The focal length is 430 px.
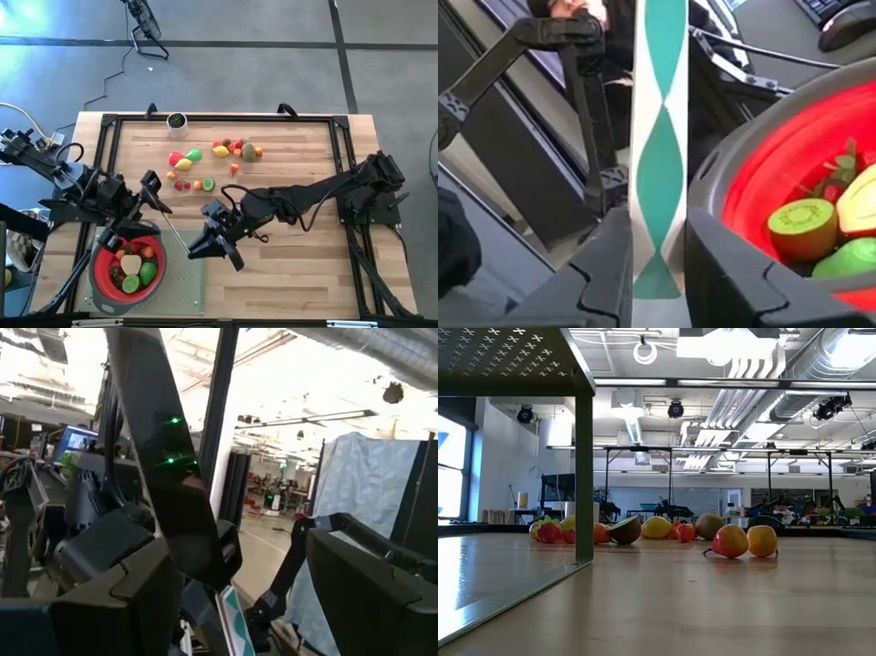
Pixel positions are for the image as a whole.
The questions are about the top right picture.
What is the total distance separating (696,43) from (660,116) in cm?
37.4

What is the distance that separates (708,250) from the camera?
0.268 feet

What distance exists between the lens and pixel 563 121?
2.814m

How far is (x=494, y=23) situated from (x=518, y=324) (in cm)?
268.5

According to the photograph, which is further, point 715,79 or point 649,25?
point 715,79

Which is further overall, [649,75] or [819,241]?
[819,241]

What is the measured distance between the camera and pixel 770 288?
67 millimetres

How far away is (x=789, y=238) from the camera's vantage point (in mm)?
315

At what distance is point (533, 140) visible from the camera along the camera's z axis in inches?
105.37

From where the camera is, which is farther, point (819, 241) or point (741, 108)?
point (741, 108)

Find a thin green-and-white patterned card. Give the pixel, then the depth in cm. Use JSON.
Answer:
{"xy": [659, 110], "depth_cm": 9.3}

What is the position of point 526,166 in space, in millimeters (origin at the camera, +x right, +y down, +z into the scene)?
(-869, 13, 2819)

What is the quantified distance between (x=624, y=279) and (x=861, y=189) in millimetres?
284

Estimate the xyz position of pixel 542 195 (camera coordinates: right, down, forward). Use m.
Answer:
(-0.787, 0.214, 2.925)

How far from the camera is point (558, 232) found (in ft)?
10.236

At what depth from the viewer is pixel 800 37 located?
2.696 feet

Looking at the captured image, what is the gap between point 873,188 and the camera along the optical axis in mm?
306

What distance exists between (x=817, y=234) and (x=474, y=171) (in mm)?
3055
